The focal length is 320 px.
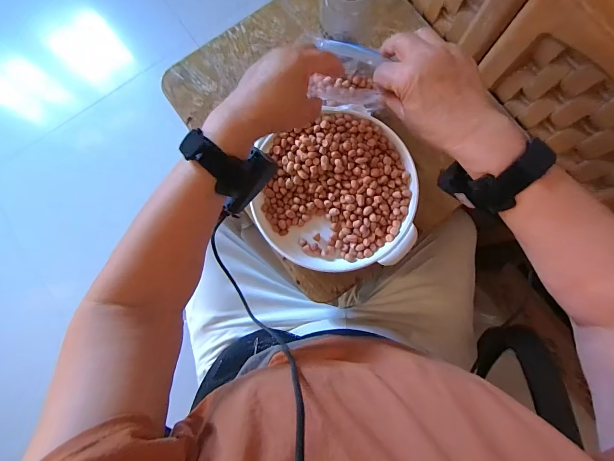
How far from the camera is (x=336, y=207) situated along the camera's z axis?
0.441 metres

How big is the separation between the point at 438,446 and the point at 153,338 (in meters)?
0.214

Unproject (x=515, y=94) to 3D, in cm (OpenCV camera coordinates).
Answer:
(30.0, -19.6, 45.8)

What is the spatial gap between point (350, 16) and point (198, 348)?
19.86 inches

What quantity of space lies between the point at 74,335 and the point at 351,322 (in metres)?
0.341

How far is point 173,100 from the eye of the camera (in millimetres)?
507

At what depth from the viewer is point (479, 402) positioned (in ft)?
0.790

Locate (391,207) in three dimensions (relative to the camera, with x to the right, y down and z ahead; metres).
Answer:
(0.115, -0.032, 0.437)

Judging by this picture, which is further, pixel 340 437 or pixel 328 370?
pixel 328 370

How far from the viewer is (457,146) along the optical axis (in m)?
0.282

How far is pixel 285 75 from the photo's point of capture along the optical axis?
28.8 centimetres

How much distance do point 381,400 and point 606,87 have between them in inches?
16.40

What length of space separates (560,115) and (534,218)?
0.263 m

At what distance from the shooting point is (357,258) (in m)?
0.437

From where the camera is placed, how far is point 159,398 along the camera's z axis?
257 mm

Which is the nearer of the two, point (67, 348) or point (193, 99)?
point (67, 348)

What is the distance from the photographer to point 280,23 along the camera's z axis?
51.2cm

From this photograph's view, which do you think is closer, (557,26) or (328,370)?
(328,370)

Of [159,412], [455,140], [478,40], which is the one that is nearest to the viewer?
[159,412]

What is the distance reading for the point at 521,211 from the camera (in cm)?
27.2

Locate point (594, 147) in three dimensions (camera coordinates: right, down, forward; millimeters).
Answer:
(373, -108, 416)

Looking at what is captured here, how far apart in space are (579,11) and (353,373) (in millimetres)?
423

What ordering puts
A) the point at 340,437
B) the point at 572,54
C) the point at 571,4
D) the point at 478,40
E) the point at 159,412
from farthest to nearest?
1. the point at 478,40
2. the point at 572,54
3. the point at 571,4
4. the point at 159,412
5. the point at 340,437
